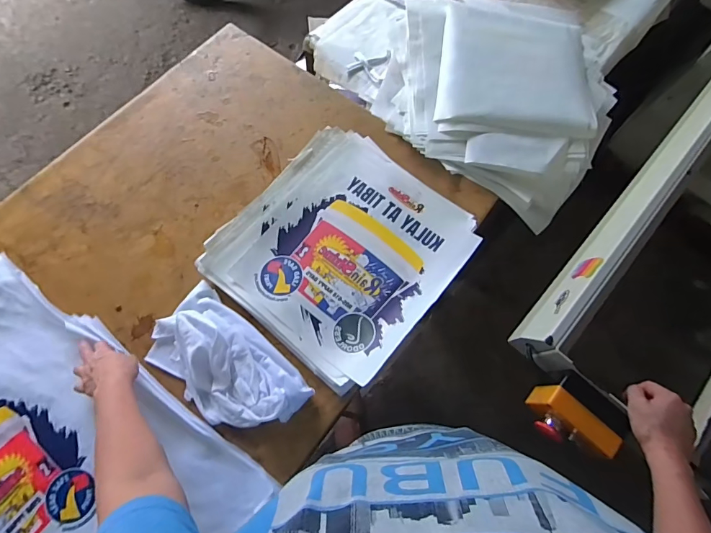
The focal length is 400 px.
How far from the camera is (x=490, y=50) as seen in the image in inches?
35.49

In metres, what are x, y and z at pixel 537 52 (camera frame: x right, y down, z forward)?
(0.408, -0.481, 0.907)

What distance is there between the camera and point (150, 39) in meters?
1.98

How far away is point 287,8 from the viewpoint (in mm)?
2026

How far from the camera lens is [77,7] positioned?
6.834 ft

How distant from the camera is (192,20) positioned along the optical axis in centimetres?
203.6

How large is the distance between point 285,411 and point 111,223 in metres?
0.49

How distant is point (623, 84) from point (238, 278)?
74.17 inches

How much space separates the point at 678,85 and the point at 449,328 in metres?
1.01

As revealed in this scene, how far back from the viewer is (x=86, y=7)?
208.9 cm

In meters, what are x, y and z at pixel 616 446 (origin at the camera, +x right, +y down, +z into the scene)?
(0.355, 0.245, 0.548)

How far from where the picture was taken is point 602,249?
26.08 inches

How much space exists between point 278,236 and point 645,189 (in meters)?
0.66

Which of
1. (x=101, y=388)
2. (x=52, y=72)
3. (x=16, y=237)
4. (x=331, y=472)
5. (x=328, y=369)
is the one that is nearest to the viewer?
(x=331, y=472)

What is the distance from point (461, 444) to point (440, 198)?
1.692 ft

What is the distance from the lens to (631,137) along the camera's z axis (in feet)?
4.63

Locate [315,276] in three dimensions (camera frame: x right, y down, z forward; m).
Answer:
(-0.072, 0.018, 0.739)

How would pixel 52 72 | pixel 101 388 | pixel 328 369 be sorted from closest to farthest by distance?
pixel 101 388, pixel 328 369, pixel 52 72

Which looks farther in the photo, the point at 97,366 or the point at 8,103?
the point at 8,103

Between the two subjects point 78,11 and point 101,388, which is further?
point 78,11

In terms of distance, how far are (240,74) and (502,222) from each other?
3.209 ft

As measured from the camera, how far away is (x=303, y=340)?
69.8 centimetres

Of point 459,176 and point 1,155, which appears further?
point 1,155
